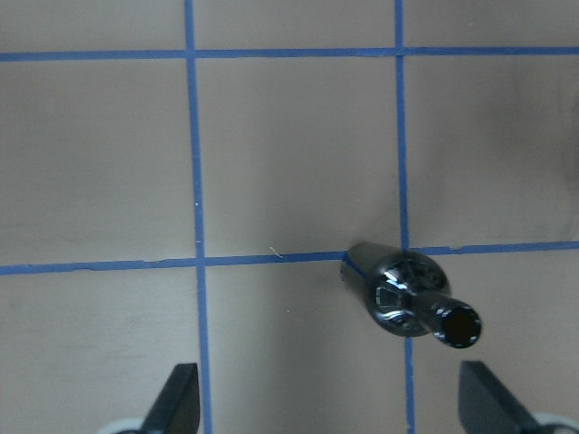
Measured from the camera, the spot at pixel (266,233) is 19.7 inches away.
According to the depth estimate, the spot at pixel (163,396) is 4.8 inches from the camera.
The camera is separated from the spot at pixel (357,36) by 19.8 inches.
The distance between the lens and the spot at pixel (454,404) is 20.3 inches.
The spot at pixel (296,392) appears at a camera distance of 19.9 inches.
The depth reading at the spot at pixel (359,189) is 19.9 inches.
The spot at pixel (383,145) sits 19.9 inches from the camera.
